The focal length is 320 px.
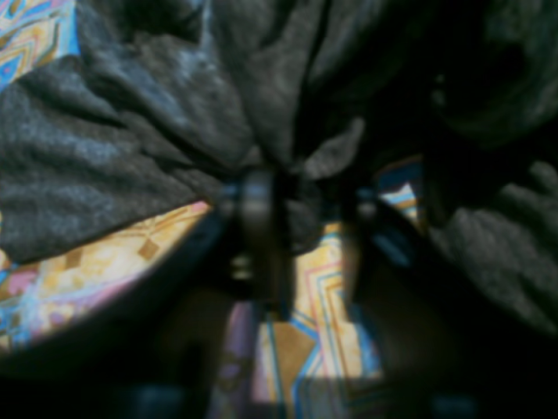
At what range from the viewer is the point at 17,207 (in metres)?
0.14

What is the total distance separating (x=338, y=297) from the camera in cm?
12.4

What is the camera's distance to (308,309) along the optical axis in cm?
12.5

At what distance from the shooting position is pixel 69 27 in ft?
0.62

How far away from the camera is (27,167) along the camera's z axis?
146 mm

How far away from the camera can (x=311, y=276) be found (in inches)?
5.06
